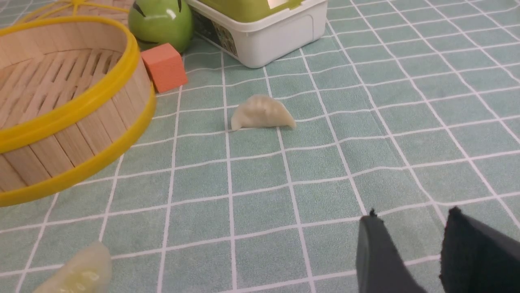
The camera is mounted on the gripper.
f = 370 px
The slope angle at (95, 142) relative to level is 90 deg.
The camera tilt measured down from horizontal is 42 deg.
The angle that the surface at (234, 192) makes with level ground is 0 deg.
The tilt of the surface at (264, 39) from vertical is 9 deg.
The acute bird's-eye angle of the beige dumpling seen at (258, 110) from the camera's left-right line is 6 deg.
